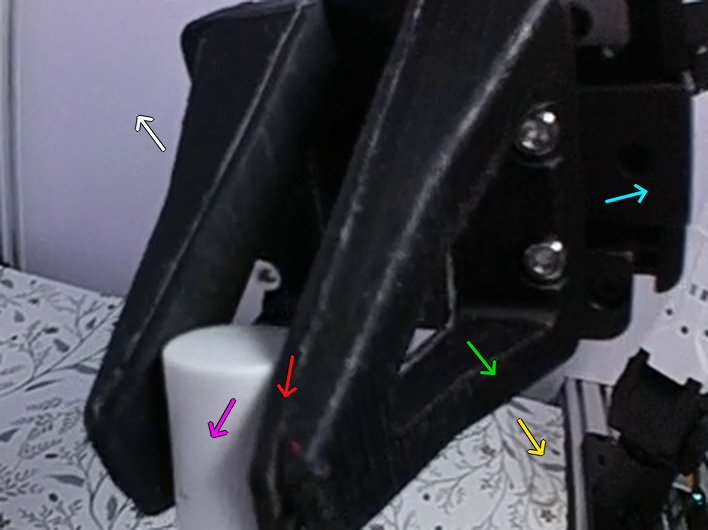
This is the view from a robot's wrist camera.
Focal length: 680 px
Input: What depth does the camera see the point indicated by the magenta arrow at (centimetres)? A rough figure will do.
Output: 6 centimetres
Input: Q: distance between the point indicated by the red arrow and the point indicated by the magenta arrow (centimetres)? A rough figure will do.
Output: 1 centimetre
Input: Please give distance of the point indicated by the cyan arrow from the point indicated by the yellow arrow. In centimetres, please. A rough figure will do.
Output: 54 centimetres
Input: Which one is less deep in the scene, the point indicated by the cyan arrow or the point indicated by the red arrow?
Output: the point indicated by the red arrow
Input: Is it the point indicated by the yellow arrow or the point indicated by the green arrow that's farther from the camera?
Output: the point indicated by the yellow arrow
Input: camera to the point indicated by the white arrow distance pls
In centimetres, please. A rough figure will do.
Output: 75 centimetres
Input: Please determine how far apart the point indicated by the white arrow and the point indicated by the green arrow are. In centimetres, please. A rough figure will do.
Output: 73 centimetres
